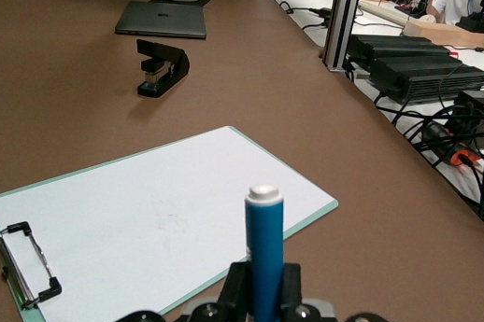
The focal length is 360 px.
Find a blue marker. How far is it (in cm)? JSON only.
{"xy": [264, 200], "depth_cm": 13.8}
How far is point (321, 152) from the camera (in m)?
0.526
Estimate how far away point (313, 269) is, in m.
0.347
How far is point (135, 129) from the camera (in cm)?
51.0
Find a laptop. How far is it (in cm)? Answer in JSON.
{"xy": [144, 18], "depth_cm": 94.5}
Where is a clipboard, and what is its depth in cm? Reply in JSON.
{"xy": [137, 231], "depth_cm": 35.3}
